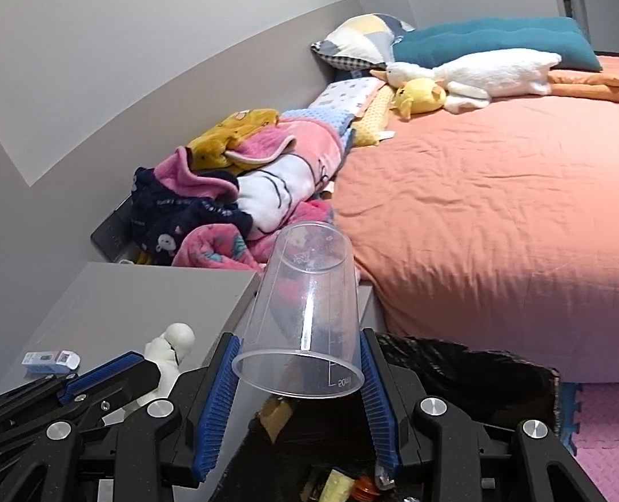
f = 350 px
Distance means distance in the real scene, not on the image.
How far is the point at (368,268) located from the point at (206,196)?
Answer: roughly 0.378 meters
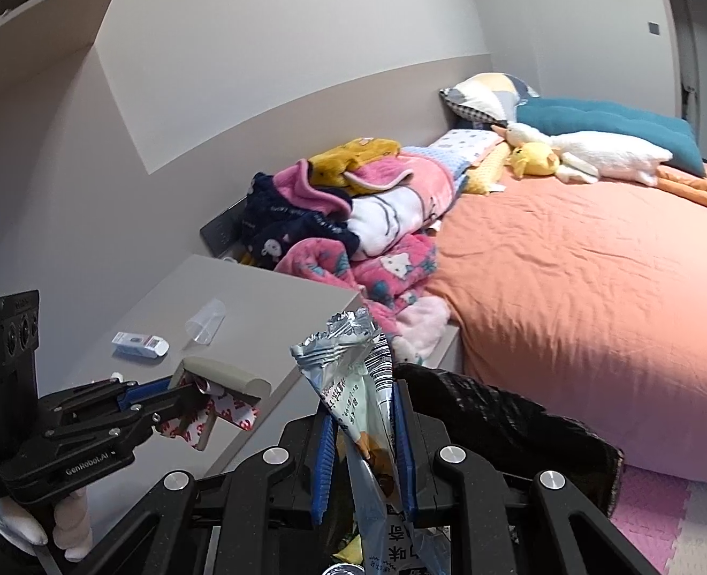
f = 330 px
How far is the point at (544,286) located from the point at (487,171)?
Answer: roughly 0.645 meters
